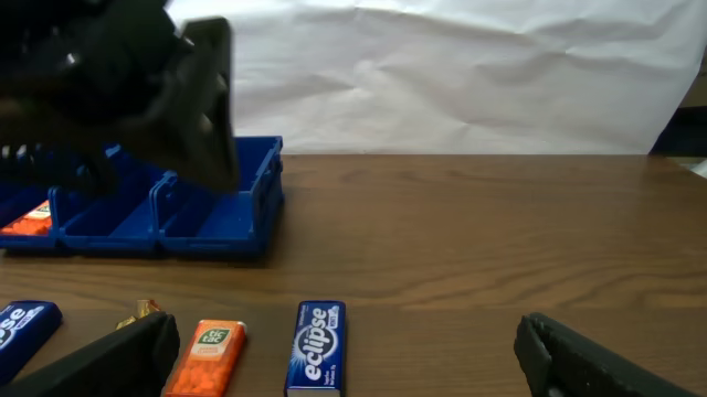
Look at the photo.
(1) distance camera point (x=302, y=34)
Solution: Approximately 51.6 cm
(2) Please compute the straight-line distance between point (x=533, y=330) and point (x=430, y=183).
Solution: Approximately 44.6 cm
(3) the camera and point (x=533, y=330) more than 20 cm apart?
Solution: No
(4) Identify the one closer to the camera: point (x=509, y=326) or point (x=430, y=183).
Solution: Point (x=509, y=326)
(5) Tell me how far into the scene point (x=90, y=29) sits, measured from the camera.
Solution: Approximately 11.0 cm
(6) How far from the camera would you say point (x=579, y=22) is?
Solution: Approximately 51.1 cm
